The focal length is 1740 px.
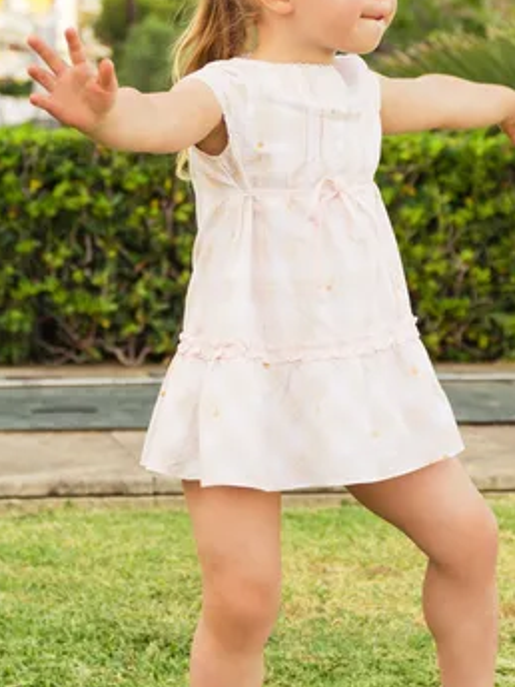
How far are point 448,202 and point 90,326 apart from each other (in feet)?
6.79

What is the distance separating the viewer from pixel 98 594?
4.47 metres

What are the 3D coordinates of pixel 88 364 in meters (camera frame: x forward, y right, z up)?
(9.41, -0.91, -0.11)

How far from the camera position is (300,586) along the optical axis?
181 inches

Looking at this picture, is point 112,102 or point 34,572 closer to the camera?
point 112,102

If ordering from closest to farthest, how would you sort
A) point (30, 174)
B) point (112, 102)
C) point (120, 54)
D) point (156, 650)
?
point (112, 102) < point (156, 650) < point (30, 174) < point (120, 54)

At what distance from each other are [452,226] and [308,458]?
6.98m

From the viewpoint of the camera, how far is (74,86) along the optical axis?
246cm

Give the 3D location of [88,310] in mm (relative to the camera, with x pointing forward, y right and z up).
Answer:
(9146, -885, 173)

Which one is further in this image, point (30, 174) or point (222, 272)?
point (30, 174)

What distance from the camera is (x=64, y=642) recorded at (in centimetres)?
402

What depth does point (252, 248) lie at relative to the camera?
108 inches

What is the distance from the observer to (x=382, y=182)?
9532mm

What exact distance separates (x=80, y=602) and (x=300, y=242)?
6.22 feet

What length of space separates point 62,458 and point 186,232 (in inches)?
129

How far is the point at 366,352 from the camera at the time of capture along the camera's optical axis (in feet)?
9.11

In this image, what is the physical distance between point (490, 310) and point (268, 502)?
23.0 ft

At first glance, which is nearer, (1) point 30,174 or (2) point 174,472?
(2) point 174,472

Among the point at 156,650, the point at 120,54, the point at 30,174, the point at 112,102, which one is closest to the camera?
the point at 112,102

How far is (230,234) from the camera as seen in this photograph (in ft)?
9.10

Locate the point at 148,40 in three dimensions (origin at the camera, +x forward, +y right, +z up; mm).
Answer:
(45899, -2866, 7971)

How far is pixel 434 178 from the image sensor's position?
9526 millimetres

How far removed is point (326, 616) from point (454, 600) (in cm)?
146
